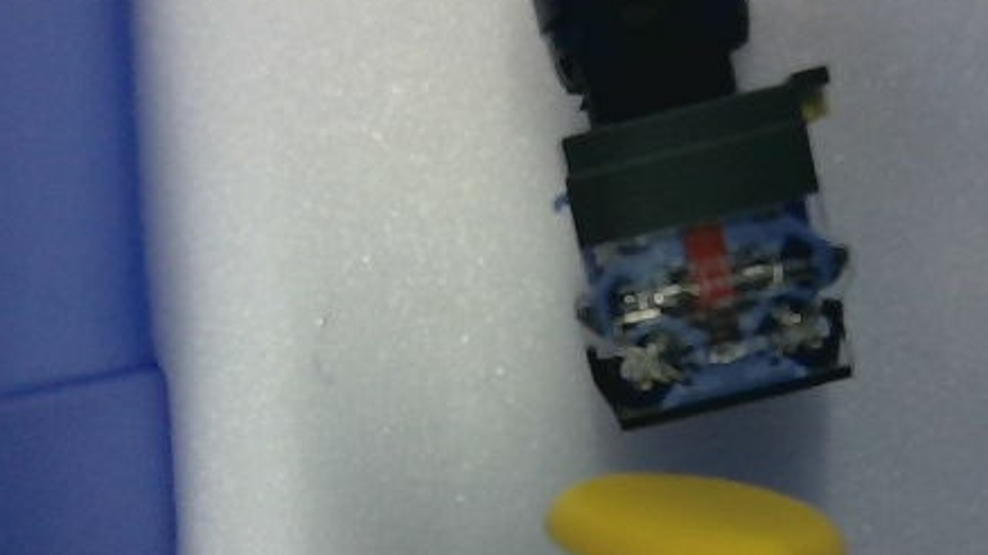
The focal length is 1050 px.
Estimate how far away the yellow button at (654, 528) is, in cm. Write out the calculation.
Physical size ≈ 3.9 cm
Endpoints: (549, 516), (845, 550)
Size in the image = √((845 − 549)² + (550 − 516)²) = 298 px
Distance = focal length × physical size / size in the image = 1050 × 3.9 / 298 = 13.7 cm
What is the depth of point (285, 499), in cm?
17.3
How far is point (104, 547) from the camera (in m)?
0.152
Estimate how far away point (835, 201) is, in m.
0.166
